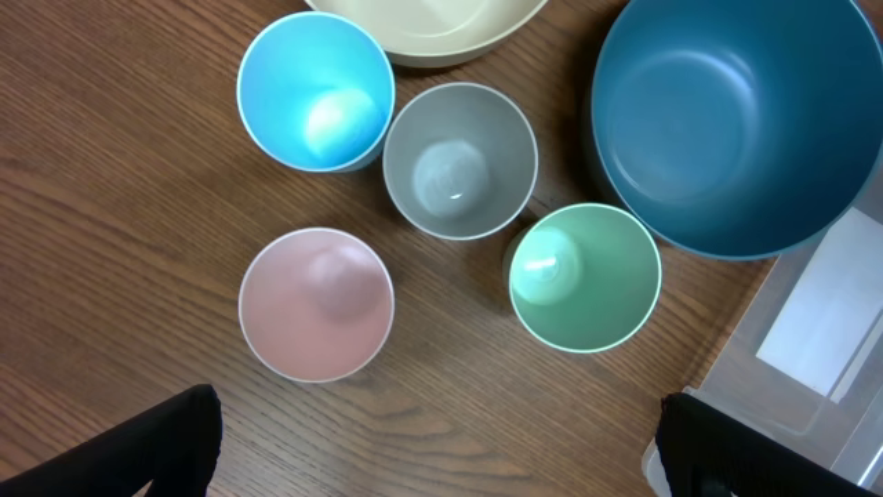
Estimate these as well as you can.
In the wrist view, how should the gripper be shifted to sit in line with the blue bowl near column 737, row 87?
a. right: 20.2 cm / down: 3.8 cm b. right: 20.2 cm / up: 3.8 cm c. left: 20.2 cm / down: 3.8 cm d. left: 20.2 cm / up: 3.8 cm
b
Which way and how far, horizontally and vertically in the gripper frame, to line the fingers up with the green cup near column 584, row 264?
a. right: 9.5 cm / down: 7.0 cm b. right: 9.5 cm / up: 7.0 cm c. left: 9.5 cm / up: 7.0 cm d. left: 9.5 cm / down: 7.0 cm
a
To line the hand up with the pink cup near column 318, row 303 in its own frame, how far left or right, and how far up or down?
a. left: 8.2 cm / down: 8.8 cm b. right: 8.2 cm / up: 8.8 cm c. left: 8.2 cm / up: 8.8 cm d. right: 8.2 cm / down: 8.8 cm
a
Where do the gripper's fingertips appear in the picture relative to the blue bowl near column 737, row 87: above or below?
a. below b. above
a
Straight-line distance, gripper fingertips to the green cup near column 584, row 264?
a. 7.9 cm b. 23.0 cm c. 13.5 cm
b
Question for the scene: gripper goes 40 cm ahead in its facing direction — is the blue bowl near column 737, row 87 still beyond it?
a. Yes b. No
b
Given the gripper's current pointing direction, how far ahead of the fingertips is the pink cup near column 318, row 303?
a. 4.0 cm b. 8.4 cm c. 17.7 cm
c
